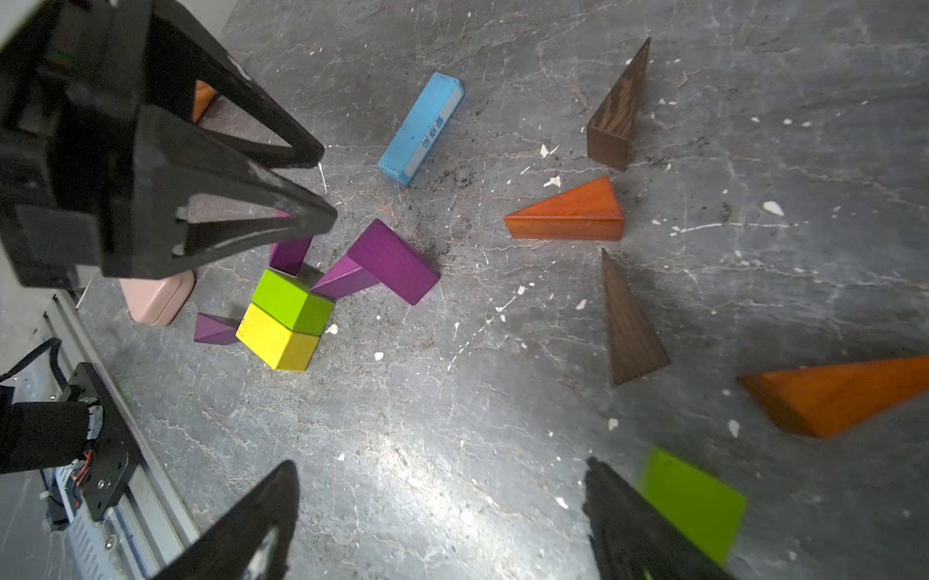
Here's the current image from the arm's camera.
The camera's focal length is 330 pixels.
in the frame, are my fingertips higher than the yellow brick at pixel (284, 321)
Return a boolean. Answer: false
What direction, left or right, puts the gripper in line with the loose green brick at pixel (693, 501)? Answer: right
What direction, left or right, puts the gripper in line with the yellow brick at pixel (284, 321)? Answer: left
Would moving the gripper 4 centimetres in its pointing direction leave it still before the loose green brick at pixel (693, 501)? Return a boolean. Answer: false
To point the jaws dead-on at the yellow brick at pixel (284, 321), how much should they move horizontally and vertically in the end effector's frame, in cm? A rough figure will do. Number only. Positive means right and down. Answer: (-13, 4)
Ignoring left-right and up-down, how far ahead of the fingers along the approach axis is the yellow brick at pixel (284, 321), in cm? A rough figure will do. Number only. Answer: 15
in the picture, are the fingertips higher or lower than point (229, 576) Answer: higher
